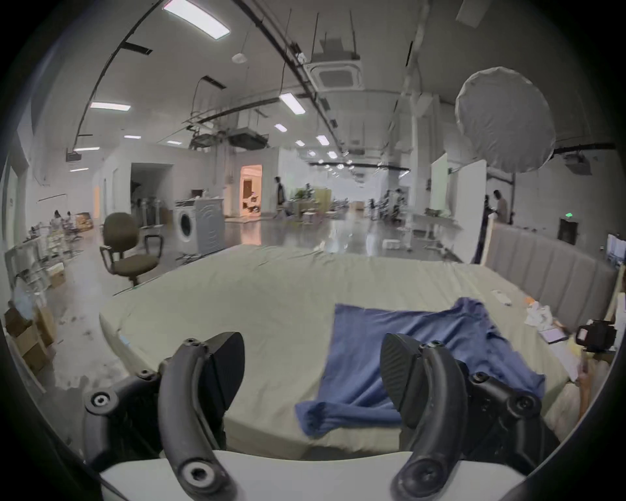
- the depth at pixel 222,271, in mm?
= 862
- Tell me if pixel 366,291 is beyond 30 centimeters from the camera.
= Yes
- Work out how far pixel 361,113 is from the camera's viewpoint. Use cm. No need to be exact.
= 618
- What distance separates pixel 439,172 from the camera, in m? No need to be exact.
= 3.48
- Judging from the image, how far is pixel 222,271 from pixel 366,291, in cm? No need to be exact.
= 69
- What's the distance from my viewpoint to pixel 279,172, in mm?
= 6772
